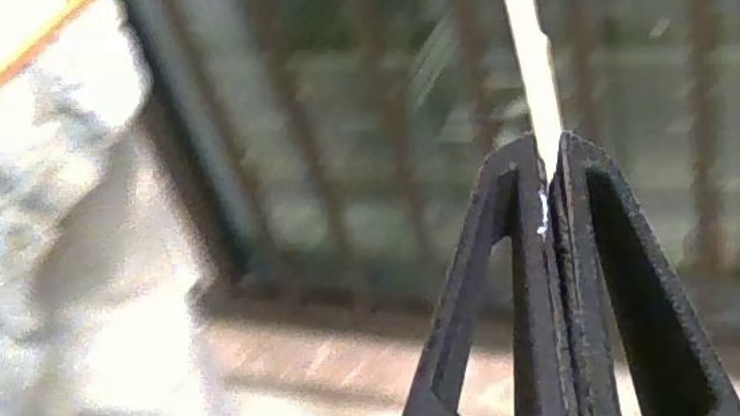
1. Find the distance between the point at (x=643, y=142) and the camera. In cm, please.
Roughly 108.4 centimeters from the viewpoint.
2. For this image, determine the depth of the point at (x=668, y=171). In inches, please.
Looks like 43.6 inches.
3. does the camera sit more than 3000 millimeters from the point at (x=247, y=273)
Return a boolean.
False
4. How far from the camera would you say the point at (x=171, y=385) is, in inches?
Approximately 30.3 inches.
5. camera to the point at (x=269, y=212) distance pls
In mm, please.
Roughly 1467 millimeters from the viewpoint.
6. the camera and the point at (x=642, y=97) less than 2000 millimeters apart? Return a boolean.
True
